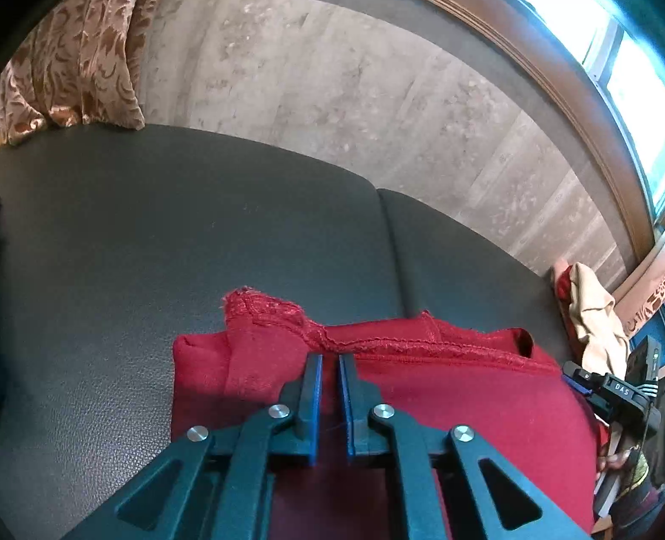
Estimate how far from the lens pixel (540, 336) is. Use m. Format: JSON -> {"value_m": 0.365}
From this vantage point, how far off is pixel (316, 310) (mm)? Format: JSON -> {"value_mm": 228}
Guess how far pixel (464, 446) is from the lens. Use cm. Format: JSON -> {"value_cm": 5.8}
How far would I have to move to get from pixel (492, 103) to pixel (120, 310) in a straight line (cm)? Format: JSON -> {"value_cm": 50.5}
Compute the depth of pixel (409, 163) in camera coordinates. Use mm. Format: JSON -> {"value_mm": 370}
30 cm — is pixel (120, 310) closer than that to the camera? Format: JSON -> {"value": true}
